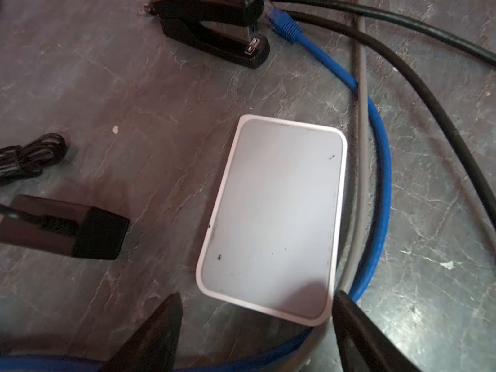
Determine the 3D coordinates of the white switch in the camera frame, defined as x right, y down, z forward, and express them in cm.
Answer: (0.9, 1.8, 11.4)
The camera defines the axes x right, y down, z forward. What's the position of the stapler relative to it in cm?
Answer: (-3.6, -12.2, 18.3)
